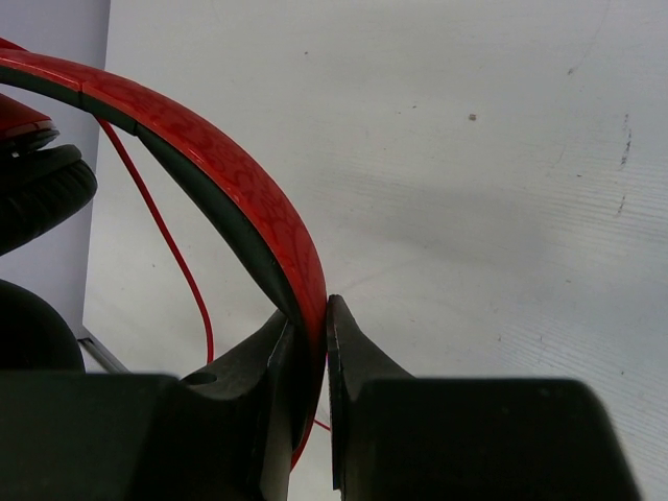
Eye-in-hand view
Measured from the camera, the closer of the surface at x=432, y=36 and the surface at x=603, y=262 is the surface at x=603, y=262.
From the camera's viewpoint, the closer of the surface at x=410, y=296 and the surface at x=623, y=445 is the surface at x=623, y=445.
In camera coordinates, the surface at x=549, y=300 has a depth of 0.303 metres.
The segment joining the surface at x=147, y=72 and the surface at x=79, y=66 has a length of 0.636 metres.
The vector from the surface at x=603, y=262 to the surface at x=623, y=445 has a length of 0.126 metres.
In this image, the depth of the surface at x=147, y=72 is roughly 0.649 metres.
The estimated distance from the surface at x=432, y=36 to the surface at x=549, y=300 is 0.241 metres.
